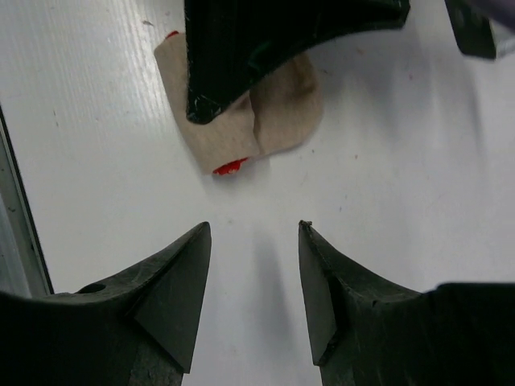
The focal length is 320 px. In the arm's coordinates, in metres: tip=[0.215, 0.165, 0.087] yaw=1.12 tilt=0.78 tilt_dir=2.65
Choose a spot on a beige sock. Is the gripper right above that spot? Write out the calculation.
Beige sock: pixel (276, 116)
Spot straight below the gripper: (252, 206)
Gap right in the picture ≈ 0.016 m
Gap up in the picture ≈ 0.063 m
Picture right, in the arm's axes = (cos(yaw), sin(yaw)) = (cos(1.12), sin(1.12)) = (0.436, 0.900)
Picture up, in the arm's axes = (-sin(yaw), cos(yaw)) = (-0.900, 0.436)
Move = gap right × picture right + gap up × picture up = 0.016 × (0.436, 0.900) + 0.063 × (-0.900, 0.436) = (-0.050, 0.042) m
New position = tip + move = (0.215, 0.165) + (-0.050, 0.042) = (0.165, 0.207) m
Distance to move = √((-0.050)² + 0.042²) = 0.065 m
Lined up (within 0.02 m)? 0.065 ≥ 0.02, so no
